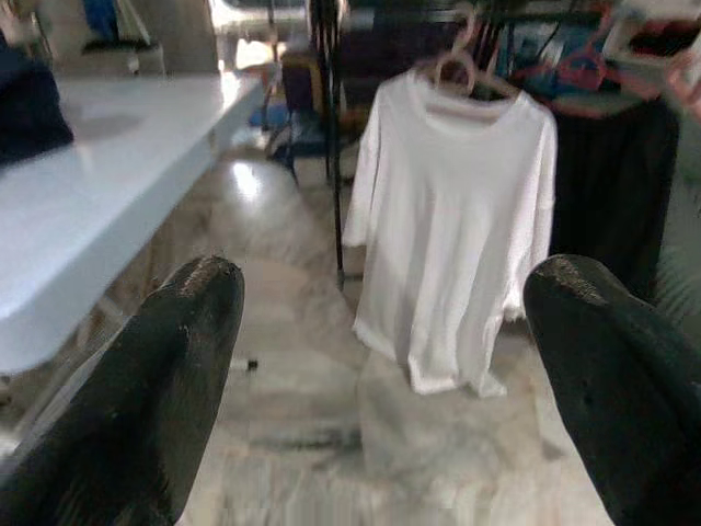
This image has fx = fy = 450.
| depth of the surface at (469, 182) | 89.9 centimetres |
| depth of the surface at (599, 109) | 94.0 centimetres |
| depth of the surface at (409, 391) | 112.0 centimetres |
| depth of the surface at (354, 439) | 101.6 centimetres |
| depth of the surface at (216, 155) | 59.9 centimetres |
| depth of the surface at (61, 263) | 33.1 centimetres |
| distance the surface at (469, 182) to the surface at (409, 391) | 54.2 centimetres |
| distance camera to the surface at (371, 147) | 102.8 centimetres |
